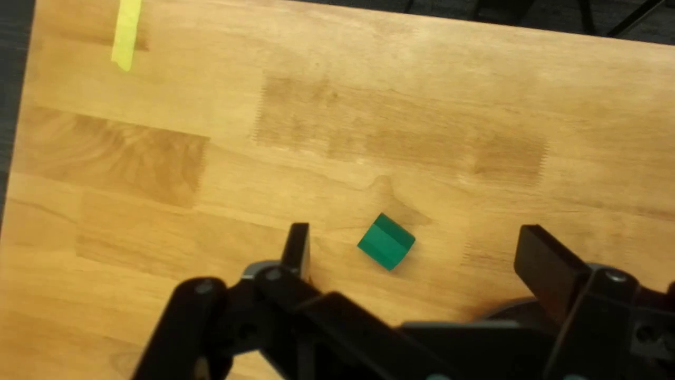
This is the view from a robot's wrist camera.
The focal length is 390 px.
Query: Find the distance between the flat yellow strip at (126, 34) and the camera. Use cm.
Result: 41.0 cm.
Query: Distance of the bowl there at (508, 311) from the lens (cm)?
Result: 34.2 cm.
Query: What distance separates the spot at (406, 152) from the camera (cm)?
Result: 36.5 cm.
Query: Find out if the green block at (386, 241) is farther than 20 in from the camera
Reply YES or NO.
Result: NO.
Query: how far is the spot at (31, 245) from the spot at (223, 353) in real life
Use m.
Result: 0.447 m.
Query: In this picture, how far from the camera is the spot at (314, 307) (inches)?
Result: 3.6 in.
